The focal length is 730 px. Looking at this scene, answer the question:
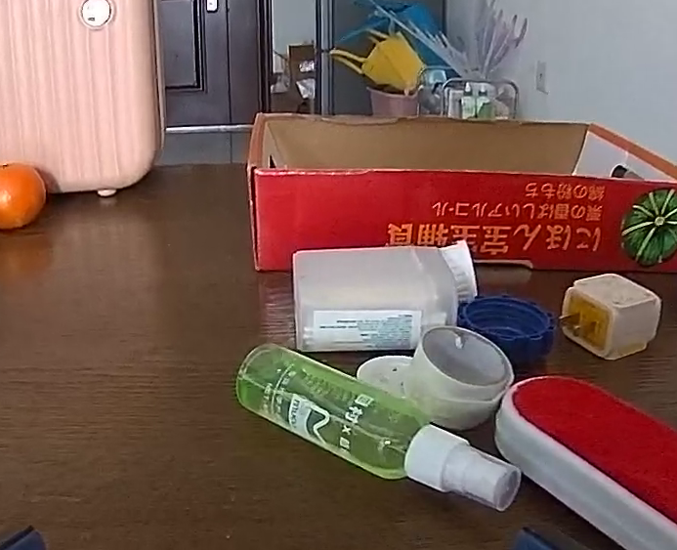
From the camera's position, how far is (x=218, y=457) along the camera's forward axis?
29.6cm

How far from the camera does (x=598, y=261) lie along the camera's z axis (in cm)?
50.3

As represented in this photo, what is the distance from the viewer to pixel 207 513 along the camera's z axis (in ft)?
0.863

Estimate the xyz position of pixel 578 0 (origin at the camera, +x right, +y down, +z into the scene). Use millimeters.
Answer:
(631, -723, 1746)

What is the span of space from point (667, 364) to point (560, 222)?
0.141 meters

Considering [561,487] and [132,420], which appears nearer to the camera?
[561,487]

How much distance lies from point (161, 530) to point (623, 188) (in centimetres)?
38.2

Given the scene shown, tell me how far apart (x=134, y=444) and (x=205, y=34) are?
4.732 m

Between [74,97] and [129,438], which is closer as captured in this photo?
[129,438]

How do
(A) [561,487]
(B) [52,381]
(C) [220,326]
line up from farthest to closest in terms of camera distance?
(C) [220,326] > (B) [52,381] > (A) [561,487]

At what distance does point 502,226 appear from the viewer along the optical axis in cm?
48.6

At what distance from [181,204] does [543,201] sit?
321 mm

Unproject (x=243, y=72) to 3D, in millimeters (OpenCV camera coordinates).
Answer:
(-617, -1368, 4769)

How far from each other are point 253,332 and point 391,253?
0.089 m

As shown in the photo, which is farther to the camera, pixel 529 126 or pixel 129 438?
pixel 529 126

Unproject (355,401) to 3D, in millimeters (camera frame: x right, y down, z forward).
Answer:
(7, 50, 284)

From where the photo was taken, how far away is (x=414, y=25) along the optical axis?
2499 millimetres

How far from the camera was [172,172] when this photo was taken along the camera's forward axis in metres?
0.748

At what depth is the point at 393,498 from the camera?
27.3 centimetres

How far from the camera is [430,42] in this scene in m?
2.527

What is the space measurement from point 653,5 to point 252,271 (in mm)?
1279

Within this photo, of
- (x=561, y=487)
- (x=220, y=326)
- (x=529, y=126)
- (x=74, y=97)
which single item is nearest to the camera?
(x=561, y=487)

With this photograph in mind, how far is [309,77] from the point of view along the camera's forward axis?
3.991m
